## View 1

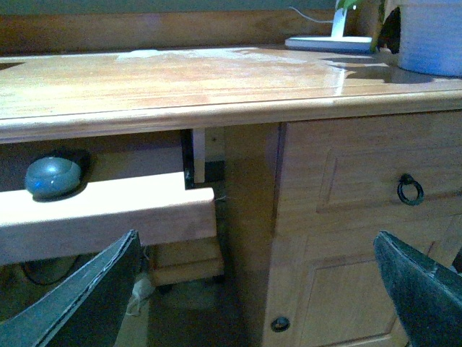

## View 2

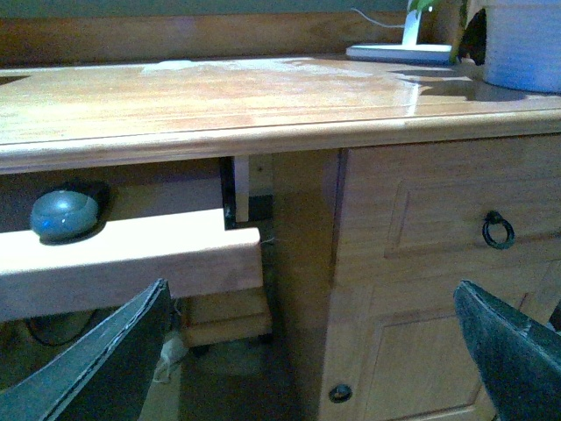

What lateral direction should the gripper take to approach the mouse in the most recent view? left
